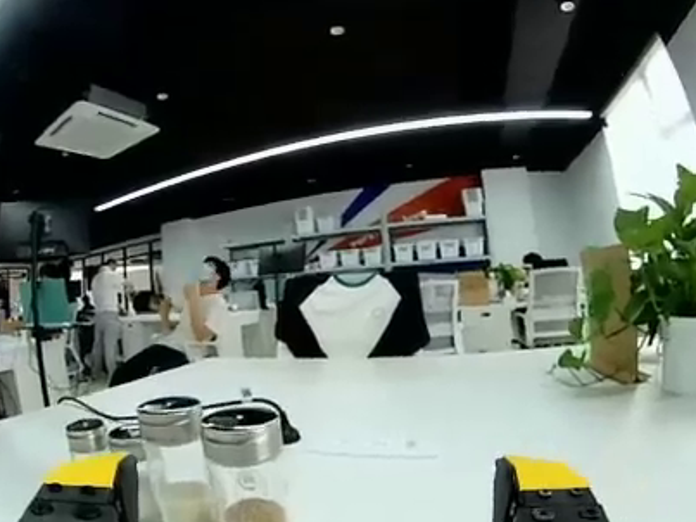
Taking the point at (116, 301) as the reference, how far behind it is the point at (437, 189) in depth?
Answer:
148 cm
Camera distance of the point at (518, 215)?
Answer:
469 cm
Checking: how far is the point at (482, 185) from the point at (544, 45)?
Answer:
261 cm
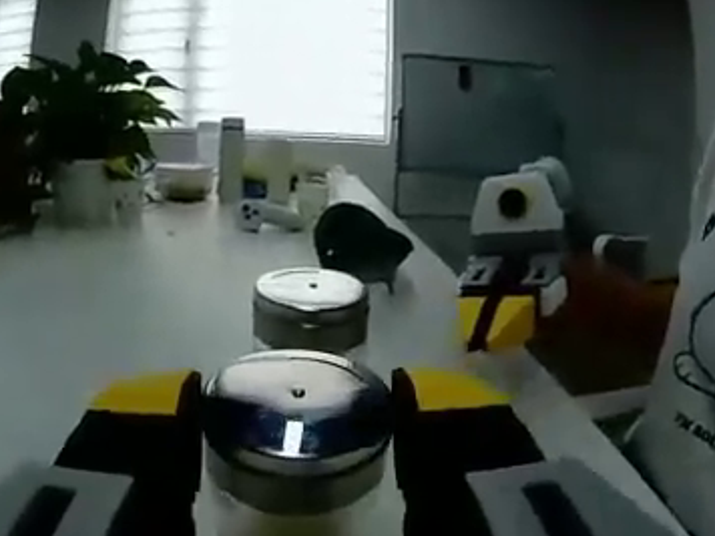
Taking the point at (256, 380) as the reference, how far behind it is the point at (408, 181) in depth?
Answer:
201 cm
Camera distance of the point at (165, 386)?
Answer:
10 cm
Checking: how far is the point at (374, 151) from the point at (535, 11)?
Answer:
133 cm
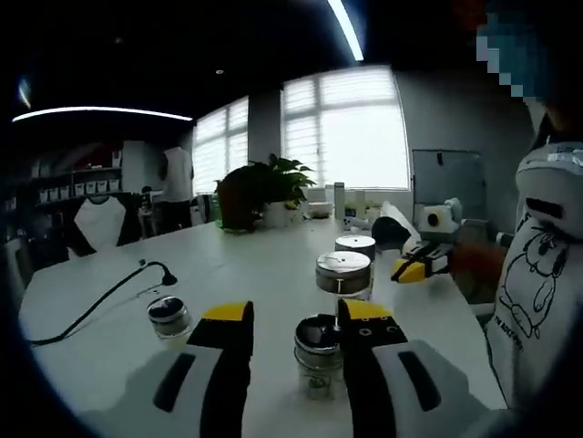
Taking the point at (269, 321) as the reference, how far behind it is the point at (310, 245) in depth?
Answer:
40 cm
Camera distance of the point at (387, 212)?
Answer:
110 cm
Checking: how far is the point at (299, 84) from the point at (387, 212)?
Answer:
249 cm
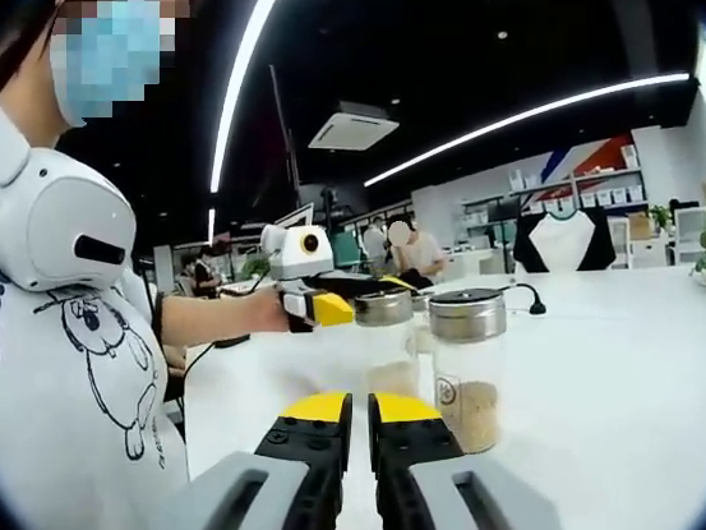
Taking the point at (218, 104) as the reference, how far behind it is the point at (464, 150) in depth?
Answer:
218 cm
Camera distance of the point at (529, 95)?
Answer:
257 cm
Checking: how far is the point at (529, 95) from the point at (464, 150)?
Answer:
201 cm
